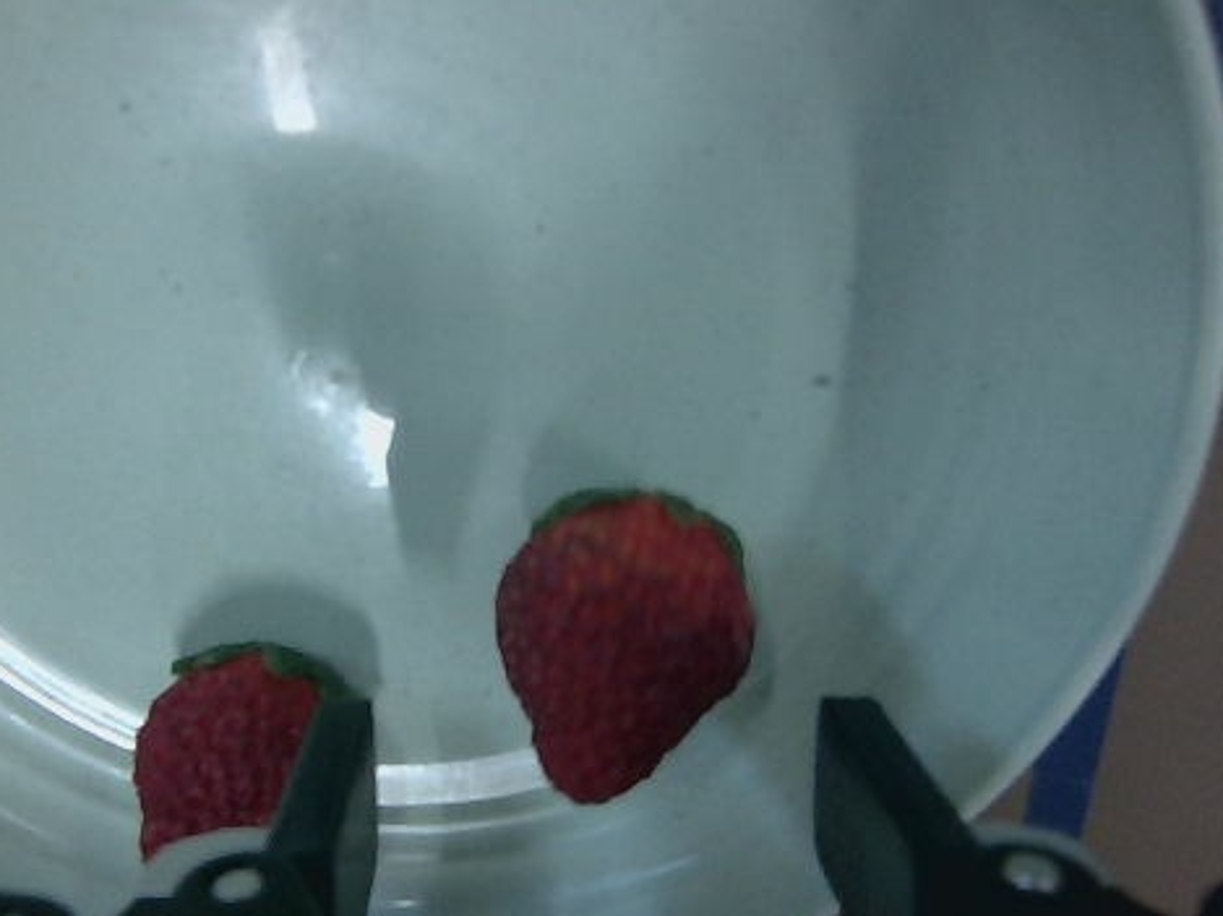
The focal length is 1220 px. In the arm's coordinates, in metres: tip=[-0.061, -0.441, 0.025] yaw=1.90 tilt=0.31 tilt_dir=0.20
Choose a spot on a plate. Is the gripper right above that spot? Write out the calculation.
Plate: pixel (181, 238)
Going straight down, the gripper lands at: (598, 750)
Offset right in the image: about -0.052 m
Offset up in the image: about 0.065 m
Image right, in the arm's axes = (cos(yaw), sin(yaw)) = (cos(1.90), sin(1.90)) = (-0.323, 0.946)
Image up, in the arm's axes = (-sin(yaw), cos(yaw)) = (-0.946, -0.323)
Move = offset right * image right + offset up * image up = -0.052 * (-0.323, 0.946) + 0.065 * (-0.946, -0.323) = (-0.045, -0.070) m
New position = tip + move = (-0.061, -0.441) + (-0.045, -0.070) = (-0.106, -0.511) m
Distance to move = sqrt((-0.045)^2 + (-0.070)^2) = 0.083 m
Lined up (within 0.02 m)? 0.083 >= 0.02, so no
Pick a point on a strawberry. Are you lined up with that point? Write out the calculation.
Strawberry: pixel (627, 619)
Going straight down, the gripper lands at: (598, 750)
Offset right in the image: about 0.003 m
Offset up in the image: about 0.018 m
Image right, in the arm's axes = (cos(yaw), sin(yaw)) = (cos(1.90), sin(1.90)) = (-0.323, 0.946)
Image up, in the arm's axes = (-sin(yaw), cos(yaw)) = (-0.946, -0.323)
Move = offset right * image right + offset up * image up = 0.003 * (-0.323, 0.946) + 0.018 * (-0.946, -0.323) = (-0.018, -0.003) m
New position = tip + move = (-0.061, -0.441) + (-0.018, -0.003) = (-0.079, -0.444) m
Distance to move = sqrt((-0.018)^2 + (-0.003)^2) = 0.018 m
Lined up (within 0.02 m)? 0.018 < 0.02, so yes
